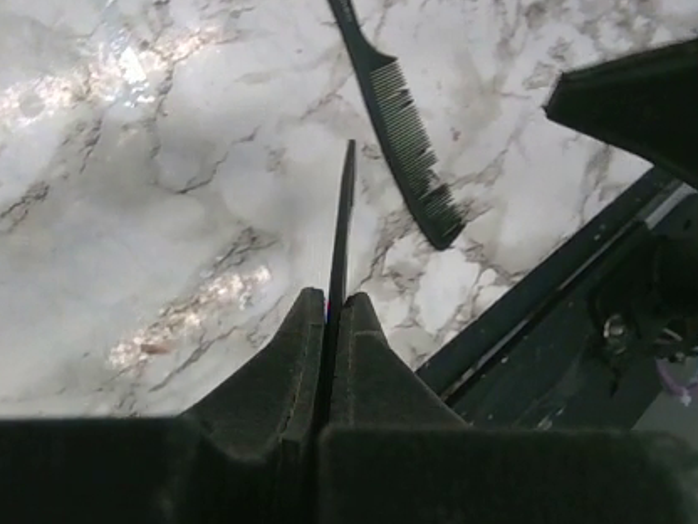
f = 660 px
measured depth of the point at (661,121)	0.162 metres
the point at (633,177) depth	0.526 metres
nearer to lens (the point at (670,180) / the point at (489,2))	the point at (489,2)
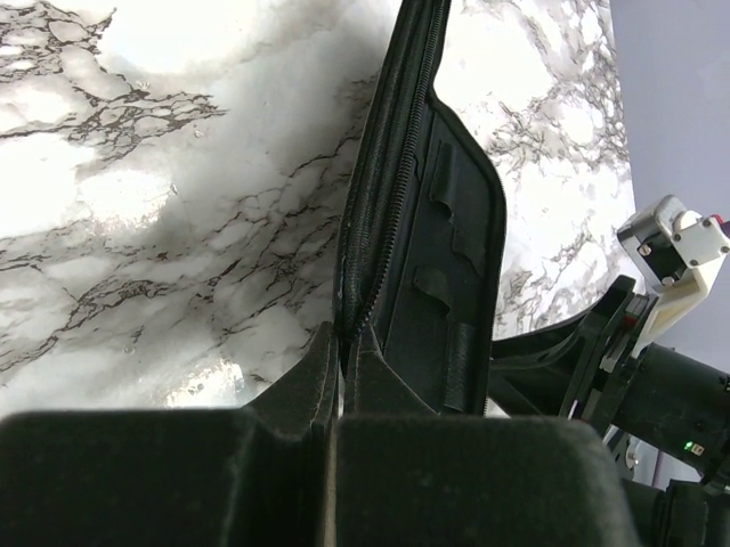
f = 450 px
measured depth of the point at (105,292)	0.185 metres
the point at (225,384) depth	0.220 metres
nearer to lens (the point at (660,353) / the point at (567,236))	the point at (660,353)
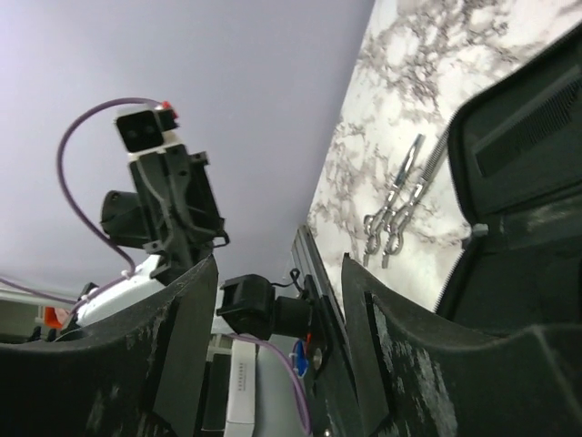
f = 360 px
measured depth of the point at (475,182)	0.266 metres
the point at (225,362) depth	0.986 metres
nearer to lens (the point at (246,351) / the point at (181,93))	the point at (181,93)
